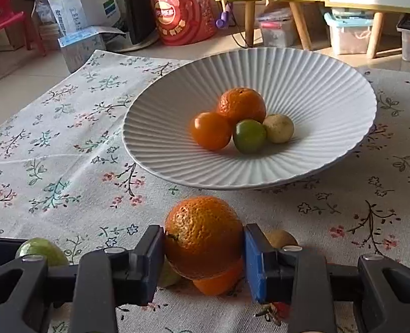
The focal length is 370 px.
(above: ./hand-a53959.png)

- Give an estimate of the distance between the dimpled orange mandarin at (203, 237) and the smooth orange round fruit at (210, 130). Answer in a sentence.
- Taking depth into account, the dimpled orange mandarin at (203, 237) and the smooth orange round fruit at (210, 130) are 17.0 centimeters apart.
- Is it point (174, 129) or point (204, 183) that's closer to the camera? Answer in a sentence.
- Of point (174, 129) and point (204, 183), nearest the camera position is point (204, 183).
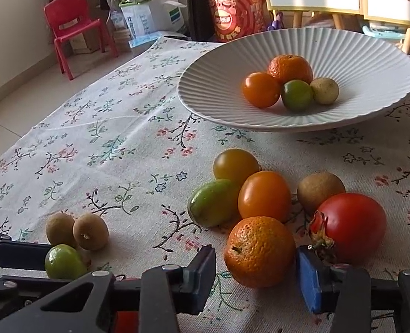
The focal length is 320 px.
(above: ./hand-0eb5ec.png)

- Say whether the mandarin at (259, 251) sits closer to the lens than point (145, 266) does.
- Yes
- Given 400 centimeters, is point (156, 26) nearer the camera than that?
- Yes
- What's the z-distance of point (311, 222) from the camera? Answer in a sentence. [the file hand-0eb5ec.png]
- Relative to the camera, point (311, 222) sits at a depth of 15.0 centimeters.
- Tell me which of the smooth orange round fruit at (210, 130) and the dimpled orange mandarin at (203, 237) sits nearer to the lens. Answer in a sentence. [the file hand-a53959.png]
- Measured from the camera, the closer of the smooth orange round fruit at (210, 130) and the dimpled orange mandarin at (203, 237) is the dimpled orange mandarin.
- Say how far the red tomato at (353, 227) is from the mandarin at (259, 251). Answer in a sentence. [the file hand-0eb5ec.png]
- The distance of the red tomato at (353, 227) from the mandarin at (259, 251) is about 4.5 centimeters.
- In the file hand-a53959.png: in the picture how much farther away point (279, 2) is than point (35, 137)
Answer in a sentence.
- From the camera, point (279, 2) is more distant than point (35, 137) by 76.6 centimeters.
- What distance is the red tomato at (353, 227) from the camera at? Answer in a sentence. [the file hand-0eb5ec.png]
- Looking through the camera, the red tomato at (353, 227) is about 13.4 centimeters away.
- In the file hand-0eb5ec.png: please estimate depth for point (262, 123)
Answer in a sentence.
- Seen from the camera, point (262, 123) lies at a depth of 21.7 centimeters.
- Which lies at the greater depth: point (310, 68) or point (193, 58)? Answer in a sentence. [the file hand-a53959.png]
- Comparing point (193, 58) and point (310, 68), the more distant object is point (193, 58).
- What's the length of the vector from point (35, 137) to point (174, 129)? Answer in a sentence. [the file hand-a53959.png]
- The segment joining point (35, 137) and point (174, 129) has a length of 19.5 centimeters.
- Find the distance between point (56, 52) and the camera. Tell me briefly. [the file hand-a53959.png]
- The z-distance from the camera to point (56, 52) is 173.7 centimeters.
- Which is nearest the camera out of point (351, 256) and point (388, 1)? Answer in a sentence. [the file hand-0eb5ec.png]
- The nearer to the camera, of point (351, 256) and point (388, 1), is point (351, 256).
